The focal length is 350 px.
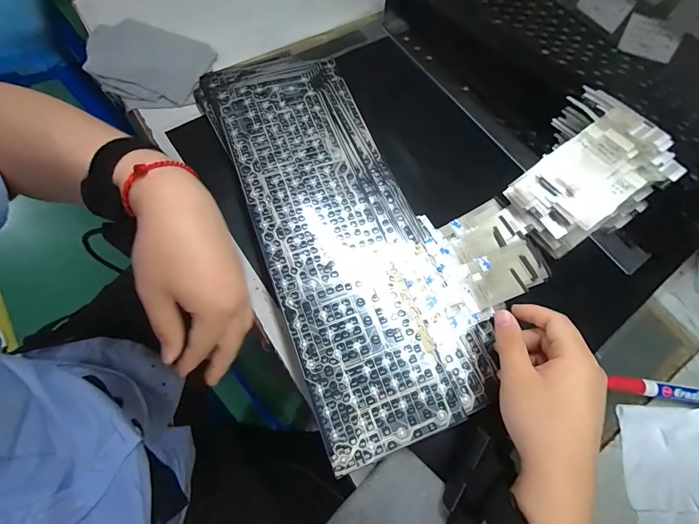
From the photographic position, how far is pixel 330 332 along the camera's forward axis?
32.5 centimetres

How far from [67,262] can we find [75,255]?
0.040 m

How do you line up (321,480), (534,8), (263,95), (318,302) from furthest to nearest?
1. (321,480)
2. (534,8)
3. (263,95)
4. (318,302)

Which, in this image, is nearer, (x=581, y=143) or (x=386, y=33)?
(x=581, y=143)

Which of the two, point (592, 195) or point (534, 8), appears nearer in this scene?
point (592, 195)

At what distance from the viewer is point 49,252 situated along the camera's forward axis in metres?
1.163

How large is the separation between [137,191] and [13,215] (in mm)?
1215

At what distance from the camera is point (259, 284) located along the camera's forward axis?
36.1cm

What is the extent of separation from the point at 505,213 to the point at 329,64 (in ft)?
0.967

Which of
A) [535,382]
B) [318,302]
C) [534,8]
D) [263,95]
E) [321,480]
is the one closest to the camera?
[535,382]

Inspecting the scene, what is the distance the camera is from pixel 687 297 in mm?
401

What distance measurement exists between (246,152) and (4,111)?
19.4cm

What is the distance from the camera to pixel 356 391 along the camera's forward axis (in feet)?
1.009

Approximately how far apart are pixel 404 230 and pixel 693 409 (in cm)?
33.1

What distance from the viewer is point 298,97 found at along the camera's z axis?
42.6cm

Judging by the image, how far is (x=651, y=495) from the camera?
321mm

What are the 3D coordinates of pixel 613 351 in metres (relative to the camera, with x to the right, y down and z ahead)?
(0.277, 0.093, 0.368)

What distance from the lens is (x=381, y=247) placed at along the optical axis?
36.0 centimetres

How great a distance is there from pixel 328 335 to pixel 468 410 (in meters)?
0.138

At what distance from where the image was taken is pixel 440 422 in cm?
30.1

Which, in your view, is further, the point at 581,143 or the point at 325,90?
the point at 325,90

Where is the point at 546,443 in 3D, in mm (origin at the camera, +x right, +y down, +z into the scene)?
(138, 127, 246)

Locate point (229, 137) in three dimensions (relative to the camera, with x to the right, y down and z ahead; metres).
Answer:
(-0.136, -0.143, 0.400)
